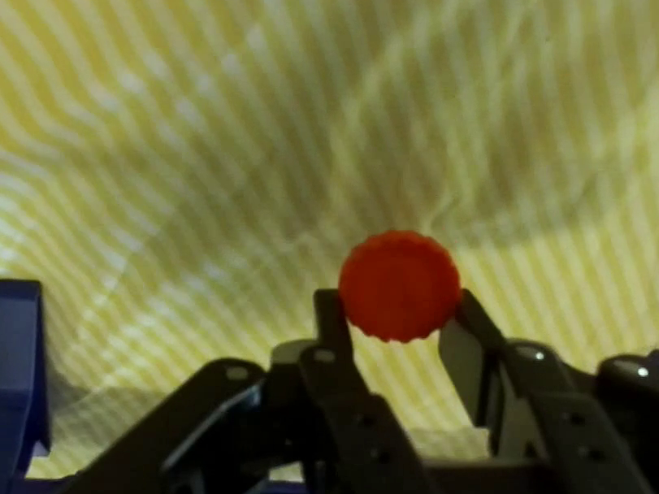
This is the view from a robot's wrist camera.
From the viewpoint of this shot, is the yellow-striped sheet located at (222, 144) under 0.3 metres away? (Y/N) Y
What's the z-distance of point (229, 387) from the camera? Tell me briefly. 0.112 metres or so.
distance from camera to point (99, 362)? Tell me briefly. Estimated at 0.213 metres.
